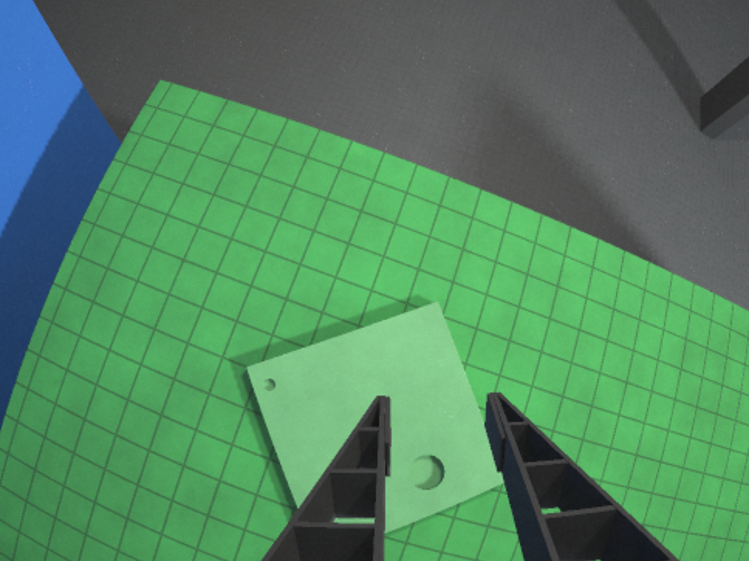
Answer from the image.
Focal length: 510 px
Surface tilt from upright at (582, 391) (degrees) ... 90
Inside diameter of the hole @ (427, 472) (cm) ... 3.2
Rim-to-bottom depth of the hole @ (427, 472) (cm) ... 0.7
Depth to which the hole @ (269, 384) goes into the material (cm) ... 0.4
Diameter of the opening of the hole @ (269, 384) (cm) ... 1.1
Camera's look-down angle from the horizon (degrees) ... 75
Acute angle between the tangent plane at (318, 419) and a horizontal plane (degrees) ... 0
